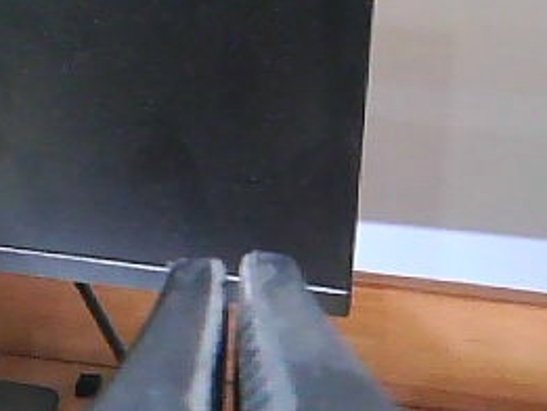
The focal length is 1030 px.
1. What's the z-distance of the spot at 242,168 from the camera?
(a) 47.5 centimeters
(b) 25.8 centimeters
a
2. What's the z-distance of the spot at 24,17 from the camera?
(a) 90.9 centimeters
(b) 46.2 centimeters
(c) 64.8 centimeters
b
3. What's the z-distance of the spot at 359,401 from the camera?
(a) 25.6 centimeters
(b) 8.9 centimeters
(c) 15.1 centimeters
b
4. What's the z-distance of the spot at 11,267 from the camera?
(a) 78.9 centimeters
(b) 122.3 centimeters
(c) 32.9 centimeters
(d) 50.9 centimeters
d
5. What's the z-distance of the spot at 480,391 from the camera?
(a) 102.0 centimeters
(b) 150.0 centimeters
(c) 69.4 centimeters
c
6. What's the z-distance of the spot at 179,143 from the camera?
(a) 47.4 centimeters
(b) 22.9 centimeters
a
